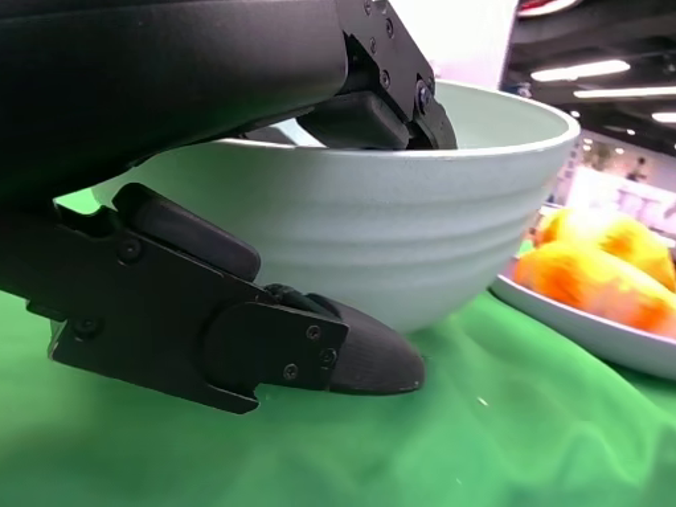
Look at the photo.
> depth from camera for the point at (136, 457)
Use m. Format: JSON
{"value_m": 0.13}
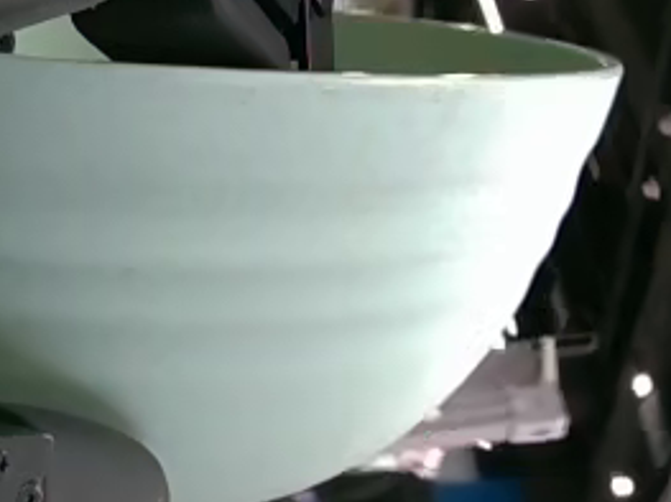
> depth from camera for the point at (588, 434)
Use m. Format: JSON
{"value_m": 7.37}
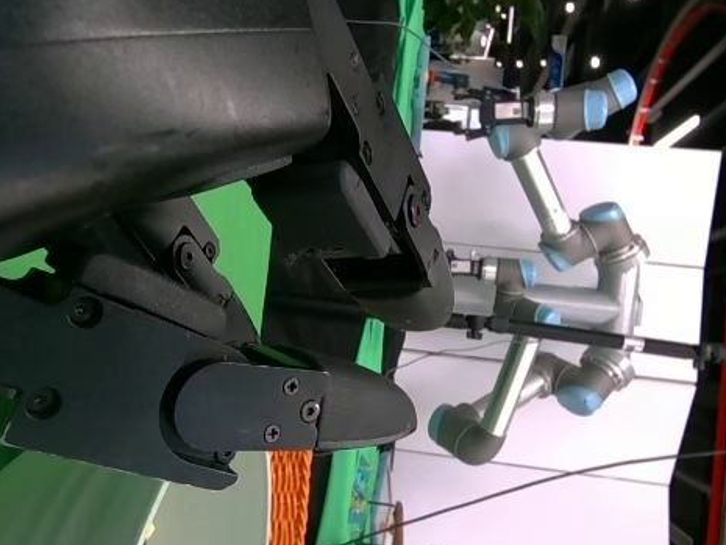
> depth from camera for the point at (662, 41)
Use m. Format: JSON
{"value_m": 5.79}
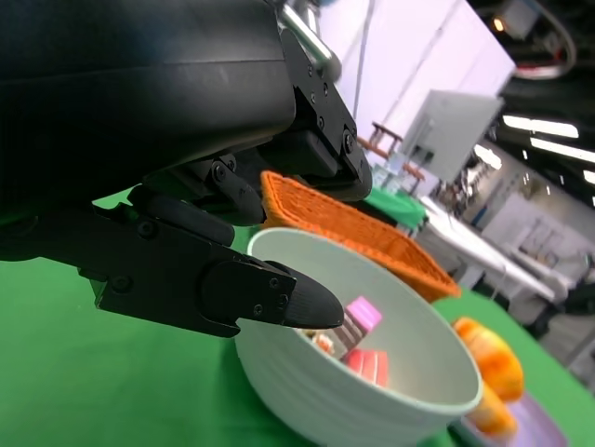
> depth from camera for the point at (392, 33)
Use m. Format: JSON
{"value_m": 2.14}
